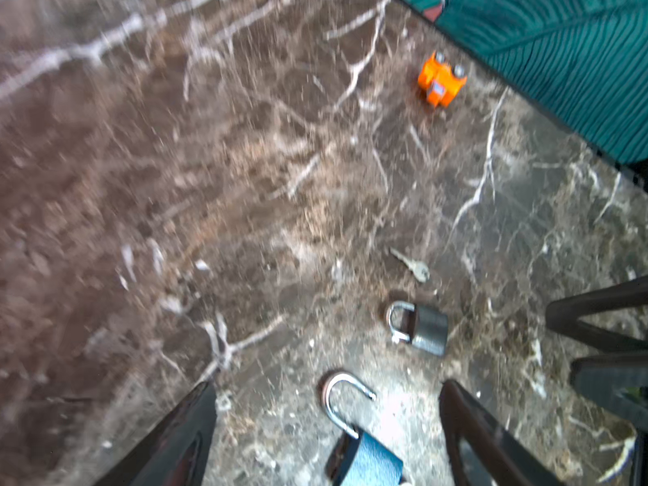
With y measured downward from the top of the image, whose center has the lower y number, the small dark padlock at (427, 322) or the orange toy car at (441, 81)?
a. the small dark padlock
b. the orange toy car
b. the orange toy car
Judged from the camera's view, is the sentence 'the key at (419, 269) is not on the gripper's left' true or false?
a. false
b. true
b. true
